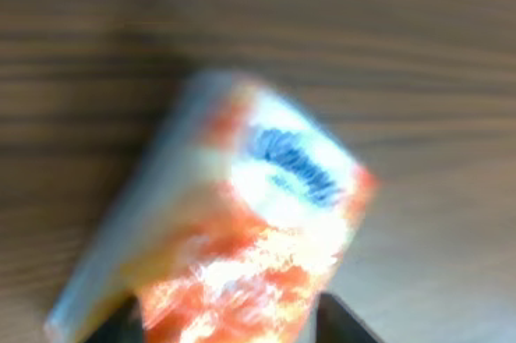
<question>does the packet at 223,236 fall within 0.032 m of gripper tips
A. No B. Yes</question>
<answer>B</answer>
